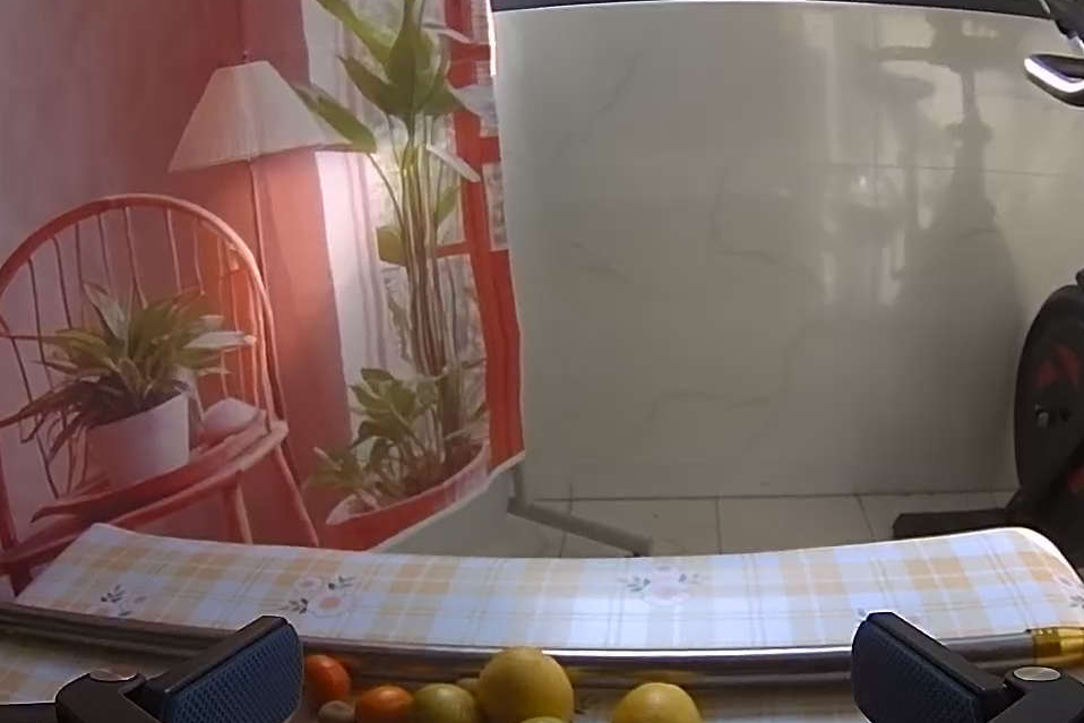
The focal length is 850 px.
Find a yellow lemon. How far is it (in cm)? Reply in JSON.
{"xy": [523, 687], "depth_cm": 48.0}
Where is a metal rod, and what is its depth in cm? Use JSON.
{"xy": [707, 662], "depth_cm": 51.9}
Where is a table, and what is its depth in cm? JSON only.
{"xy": [797, 582], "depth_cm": 63.4}
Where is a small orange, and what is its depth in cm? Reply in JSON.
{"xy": [327, 678], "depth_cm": 51.8}
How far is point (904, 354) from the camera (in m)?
1.545
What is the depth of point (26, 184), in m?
0.715
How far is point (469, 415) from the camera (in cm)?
136.9
